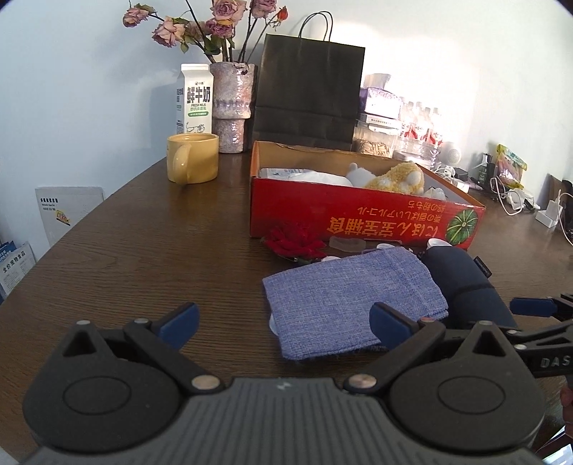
Is this statement false or true: the yellow plush toy is not to the left of the red fabric flower at (x=291, y=241)?
A) false
B) true
B)
If a scanner moves across this frame right to left, which of the yellow plush toy or the yellow mug gets scanned earlier?
A) the yellow plush toy
B) the yellow mug
A)
Picture a shutter sliding up over the image from the bottom. Which gets covered first: the red fabric flower at (x=291, y=241) or the yellow mug?
A) the red fabric flower
B) the yellow mug
A)
Suppose the arm on whichever side of the frame is closer handles the milk carton at (x=196, y=78). Is that the right-side arm?
A) no
B) yes
A)
If you sort the yellow mug and the red fabric flower at (x=291, y=241) by x ascending, which is at index 0, the yellow mug or the red fabric flower at (x=291, y=241)?
A) the red fabric flower
B) the yellow mug
B)
